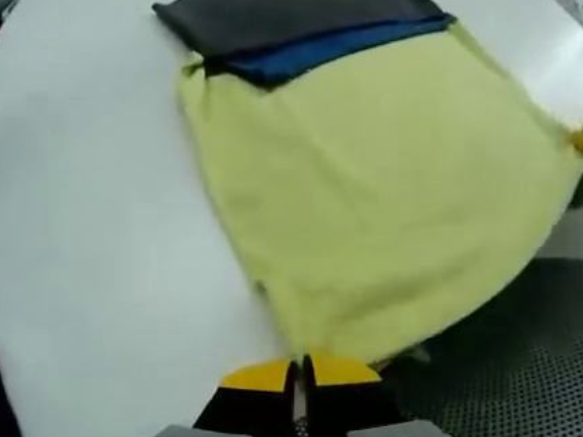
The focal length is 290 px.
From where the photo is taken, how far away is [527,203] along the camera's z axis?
168 millimetres

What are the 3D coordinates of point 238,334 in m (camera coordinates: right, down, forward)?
(-0.028, 0.061, 0.143)

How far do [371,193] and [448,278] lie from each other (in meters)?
0.066

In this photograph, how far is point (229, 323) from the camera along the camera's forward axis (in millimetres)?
145

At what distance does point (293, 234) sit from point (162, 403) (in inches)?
4.80

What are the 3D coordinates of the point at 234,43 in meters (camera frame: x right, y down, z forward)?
(-0.046, -0.142, 0.203)

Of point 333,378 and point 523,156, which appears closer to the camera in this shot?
point 333,378

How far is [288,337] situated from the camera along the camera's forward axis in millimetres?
123

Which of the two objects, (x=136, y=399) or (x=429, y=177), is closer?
(x=136, y=399)

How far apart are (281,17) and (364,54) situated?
0.284ft

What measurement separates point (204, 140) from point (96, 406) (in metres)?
0.186

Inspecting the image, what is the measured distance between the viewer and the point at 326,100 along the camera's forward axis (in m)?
0.200

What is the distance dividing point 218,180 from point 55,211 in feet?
0.419

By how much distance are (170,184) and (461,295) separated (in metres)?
0.183

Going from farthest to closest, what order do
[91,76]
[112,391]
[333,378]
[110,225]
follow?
[91,76], [110,225], [112,391], [333,378]

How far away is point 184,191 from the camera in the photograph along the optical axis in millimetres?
170

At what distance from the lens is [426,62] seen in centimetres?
23.3

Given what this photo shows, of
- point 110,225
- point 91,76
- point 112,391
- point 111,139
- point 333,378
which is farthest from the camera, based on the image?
point 91,76

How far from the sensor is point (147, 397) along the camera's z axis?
0.411 feet

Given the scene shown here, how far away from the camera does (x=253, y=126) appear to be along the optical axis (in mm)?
188

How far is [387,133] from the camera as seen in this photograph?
0.192 m

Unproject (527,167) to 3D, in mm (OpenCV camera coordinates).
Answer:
(202, -45, 186)

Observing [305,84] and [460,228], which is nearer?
[460,228]
